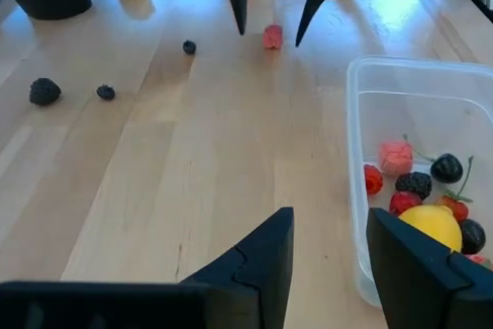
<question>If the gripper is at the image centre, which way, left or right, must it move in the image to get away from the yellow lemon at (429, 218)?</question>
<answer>left</answer>
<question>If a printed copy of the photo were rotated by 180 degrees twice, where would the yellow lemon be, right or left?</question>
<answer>right</answer>
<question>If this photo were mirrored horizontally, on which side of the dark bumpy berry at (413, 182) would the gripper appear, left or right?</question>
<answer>right</answer>
